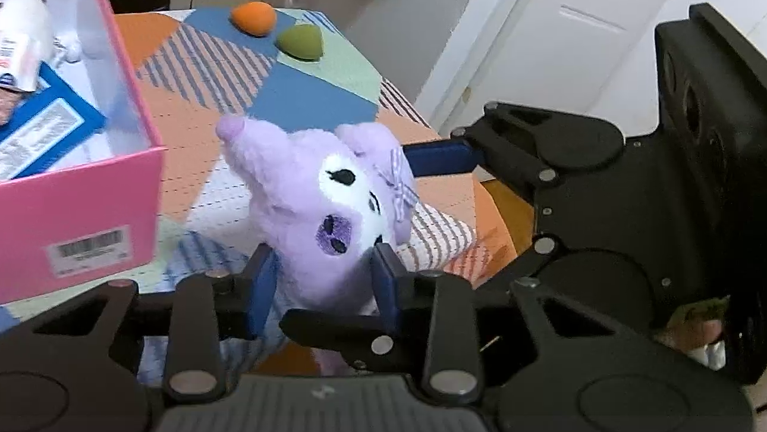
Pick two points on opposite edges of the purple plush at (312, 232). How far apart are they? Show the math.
Real size ≈ 6.9 cm
Endpoints: (308, 307), (318, 130)
Size in the image = √((318 - 308)² + (307 - 130)²) = 177 px
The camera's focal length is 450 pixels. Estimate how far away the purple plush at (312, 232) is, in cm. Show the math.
Depth = focal length · real size / size in the image = 450 · 6.9 / 177 = 17.5 cm
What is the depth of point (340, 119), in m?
0.450
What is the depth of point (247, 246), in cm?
30.9
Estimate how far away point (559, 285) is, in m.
0.119
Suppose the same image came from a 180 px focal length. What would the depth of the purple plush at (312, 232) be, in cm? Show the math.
Depth = focal length · real size / size in the image = 180 · 6.9 / 177 = 7.0 cm
